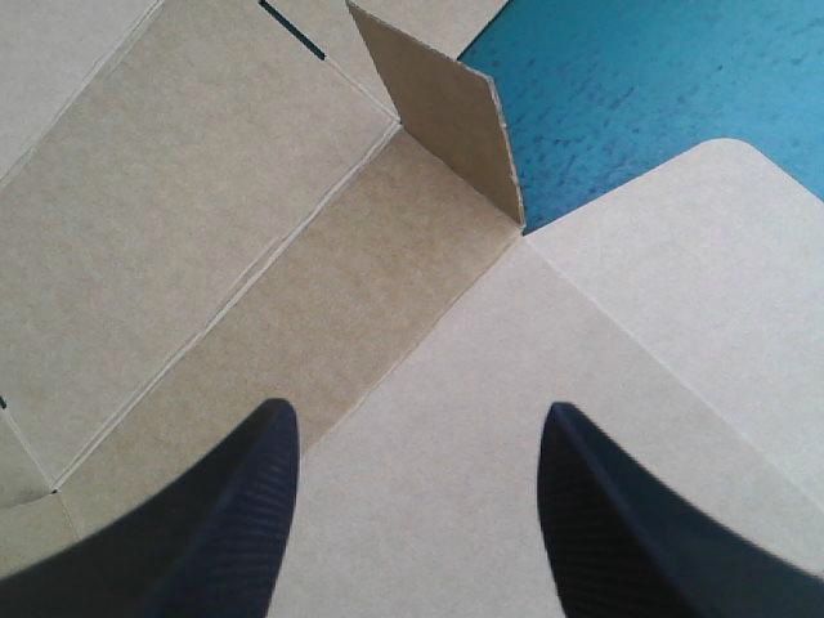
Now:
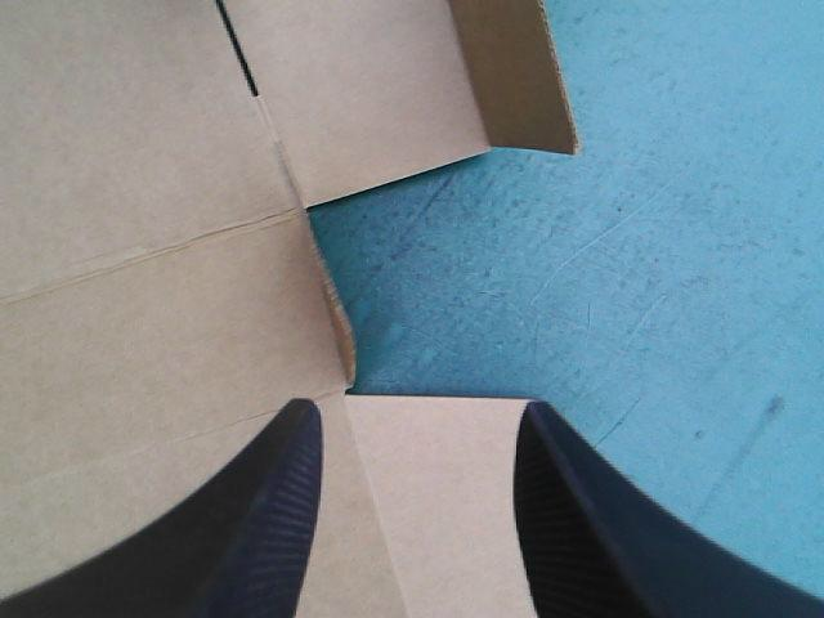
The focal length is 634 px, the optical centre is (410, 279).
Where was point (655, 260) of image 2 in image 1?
out of view
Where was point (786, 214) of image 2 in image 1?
out of view
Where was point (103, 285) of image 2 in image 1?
[257, 311]
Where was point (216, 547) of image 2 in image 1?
on the gripper
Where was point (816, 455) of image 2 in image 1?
out of view
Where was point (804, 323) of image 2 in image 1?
out of view
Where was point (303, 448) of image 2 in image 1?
on the gripper
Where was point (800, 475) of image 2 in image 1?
out of view
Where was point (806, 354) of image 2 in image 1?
out of view
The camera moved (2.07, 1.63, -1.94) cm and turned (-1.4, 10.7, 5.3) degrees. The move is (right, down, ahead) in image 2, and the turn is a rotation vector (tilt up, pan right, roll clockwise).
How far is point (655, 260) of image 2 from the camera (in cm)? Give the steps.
Match in image 1: out of view, so can't triangulate
Depth ≈ 32.0 cm
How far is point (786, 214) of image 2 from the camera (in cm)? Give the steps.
Match in image 1: out of view, so can't triangulate
Depth ≈ 31.7 cm
